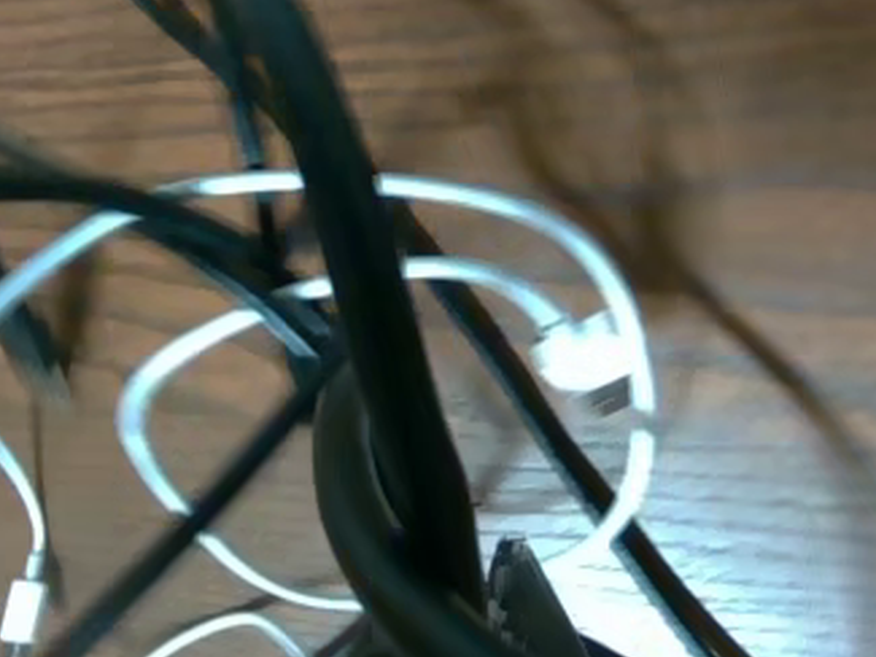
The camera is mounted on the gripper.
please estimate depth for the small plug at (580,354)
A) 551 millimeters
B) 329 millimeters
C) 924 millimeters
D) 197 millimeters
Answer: D) 197 millimeters
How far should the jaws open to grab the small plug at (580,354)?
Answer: 19 millimeters.
